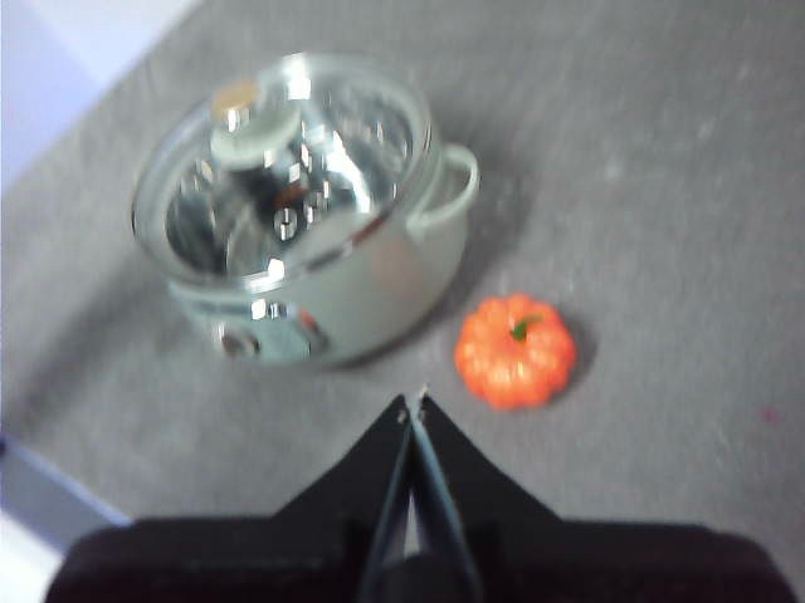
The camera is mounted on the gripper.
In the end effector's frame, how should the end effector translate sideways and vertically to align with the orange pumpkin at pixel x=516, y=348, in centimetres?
7.0 centimetres right, 9.6 centimetres down.
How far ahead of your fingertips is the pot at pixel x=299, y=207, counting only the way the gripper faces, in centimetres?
42.3 centimetres.
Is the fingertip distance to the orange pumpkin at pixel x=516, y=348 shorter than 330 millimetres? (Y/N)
Y.
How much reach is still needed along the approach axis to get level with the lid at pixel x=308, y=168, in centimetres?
41.8 centimetres.
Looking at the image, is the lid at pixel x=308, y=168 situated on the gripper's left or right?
Left.
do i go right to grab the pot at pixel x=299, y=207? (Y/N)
N.
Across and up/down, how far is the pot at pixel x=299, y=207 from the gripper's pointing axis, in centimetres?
10.7 centimetres left, 4.2 centimetres down.
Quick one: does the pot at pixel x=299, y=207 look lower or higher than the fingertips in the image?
Higher.
